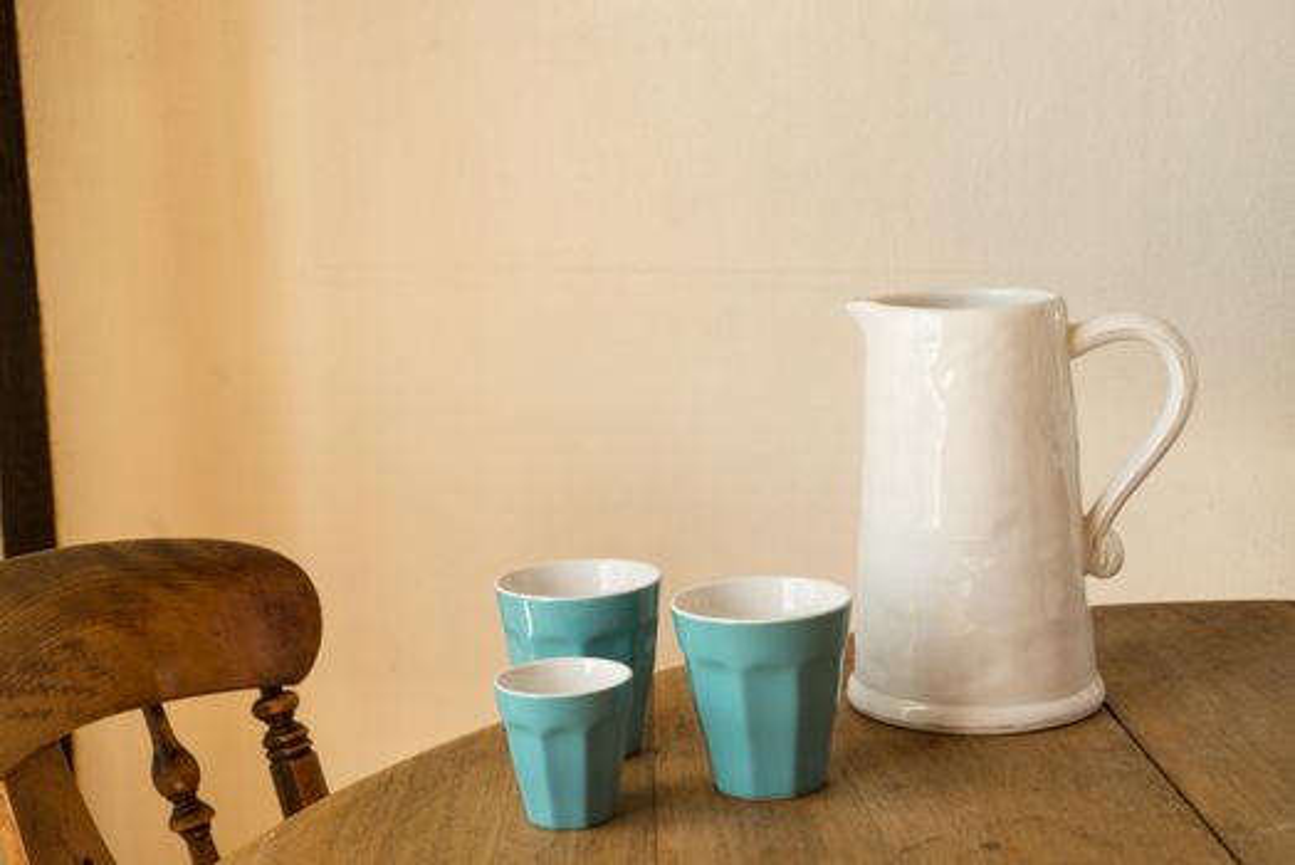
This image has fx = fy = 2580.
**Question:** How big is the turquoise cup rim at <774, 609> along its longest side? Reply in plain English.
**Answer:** In real life, the turquoise cup rim at <774, 609> is about 0.09 m long.

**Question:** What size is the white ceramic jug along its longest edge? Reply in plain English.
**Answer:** The length of the white ceramic jug is about 0.24 m.

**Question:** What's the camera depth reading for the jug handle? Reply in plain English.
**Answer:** The picture puts the jug handle at a depth of 1.42 m.

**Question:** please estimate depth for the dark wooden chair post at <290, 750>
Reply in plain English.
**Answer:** Relative to the camera, the dark wooden chair post at <290, 750> sits at a depth of 1.44 m.

